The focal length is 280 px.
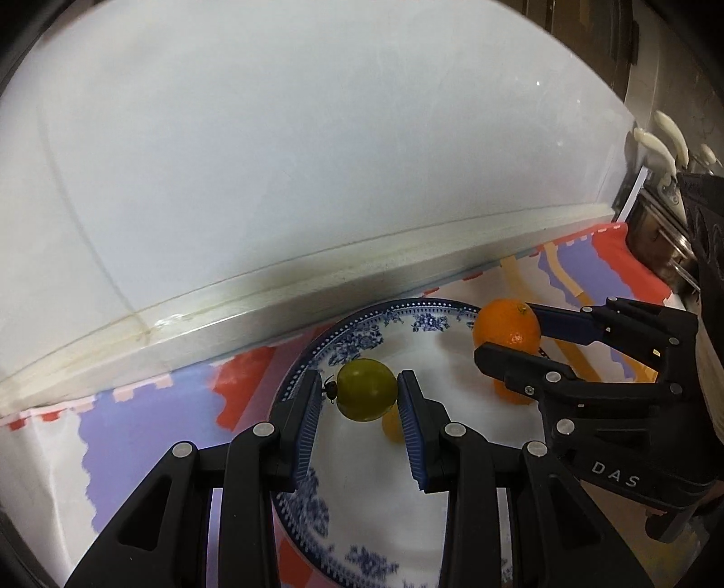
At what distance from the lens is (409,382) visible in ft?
0.349

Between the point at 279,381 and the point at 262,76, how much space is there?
17.9 cm

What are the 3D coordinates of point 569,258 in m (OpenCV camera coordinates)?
(0.273, -0.064, 0.282)

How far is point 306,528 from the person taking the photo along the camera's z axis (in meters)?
0.113

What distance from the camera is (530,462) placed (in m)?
0.057

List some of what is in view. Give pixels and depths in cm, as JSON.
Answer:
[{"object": "orange", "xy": [507, 327], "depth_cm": 13.0}, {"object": "pale wall", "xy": [317, 158], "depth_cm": 13.0}, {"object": "plate", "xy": [362, 326], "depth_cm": 20.1}, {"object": "green fruit", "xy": [365, 390], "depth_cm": 10.7}]

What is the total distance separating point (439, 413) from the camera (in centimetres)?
8.6

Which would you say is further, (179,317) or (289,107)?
(179,317)

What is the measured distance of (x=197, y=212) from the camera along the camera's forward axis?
0.121m

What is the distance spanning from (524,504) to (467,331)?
16.5 centimetres

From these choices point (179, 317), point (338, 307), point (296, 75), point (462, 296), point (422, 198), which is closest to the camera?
point (296, 75)

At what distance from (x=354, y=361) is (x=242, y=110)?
125 millimetres

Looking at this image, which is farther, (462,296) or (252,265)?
(462,296)

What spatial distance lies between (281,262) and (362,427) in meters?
0.117

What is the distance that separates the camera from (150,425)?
0.481 ft

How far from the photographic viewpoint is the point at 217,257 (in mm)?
147

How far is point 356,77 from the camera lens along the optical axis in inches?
4.00

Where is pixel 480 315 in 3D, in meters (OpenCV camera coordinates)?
(0.069, 0.005, 0.146)
